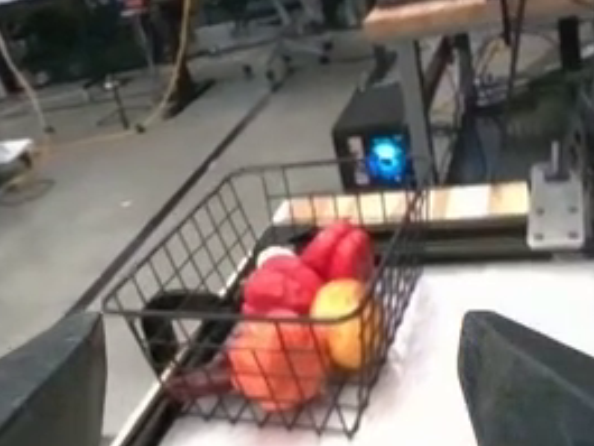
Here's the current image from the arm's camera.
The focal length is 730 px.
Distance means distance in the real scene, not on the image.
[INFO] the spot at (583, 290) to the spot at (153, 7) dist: 3.9 m
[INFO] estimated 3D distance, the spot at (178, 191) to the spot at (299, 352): 2.8 m
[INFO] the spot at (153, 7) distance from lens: 4.1 m
